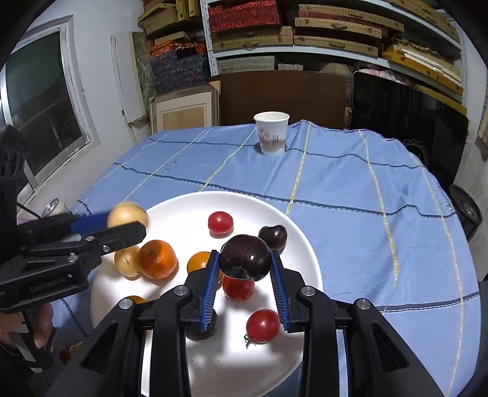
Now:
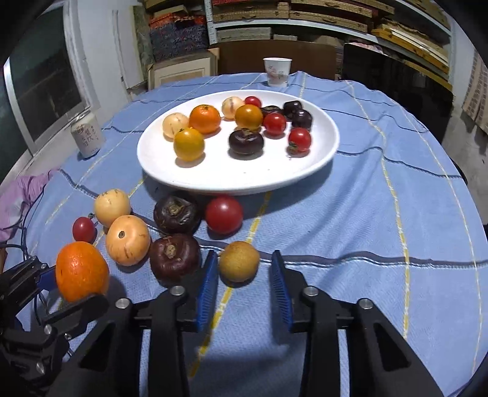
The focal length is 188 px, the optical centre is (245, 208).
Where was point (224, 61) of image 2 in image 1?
[226, 95]
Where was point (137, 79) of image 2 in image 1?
[138, 113]
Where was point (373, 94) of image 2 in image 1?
[390, 150]
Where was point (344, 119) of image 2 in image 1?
[350, 226]
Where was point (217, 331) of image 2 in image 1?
out of view
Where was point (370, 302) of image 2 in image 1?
on the gripper
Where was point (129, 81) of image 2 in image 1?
[130, 114]
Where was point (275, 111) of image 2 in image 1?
[245, 255]
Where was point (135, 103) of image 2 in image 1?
[116, 168]
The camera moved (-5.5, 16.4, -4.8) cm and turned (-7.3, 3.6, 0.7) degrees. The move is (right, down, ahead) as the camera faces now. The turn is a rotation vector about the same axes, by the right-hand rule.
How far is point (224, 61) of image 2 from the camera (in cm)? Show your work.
Same point in image 1: (226, 95)
Lens distortion: too large to triangulate
Estimated depth ≈ 105.3 cm
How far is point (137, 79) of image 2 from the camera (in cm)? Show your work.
Same point in image 1: (138, 113)
Lens distortion: too large to triangulate
Estimated depth ≈ 112.6 cm
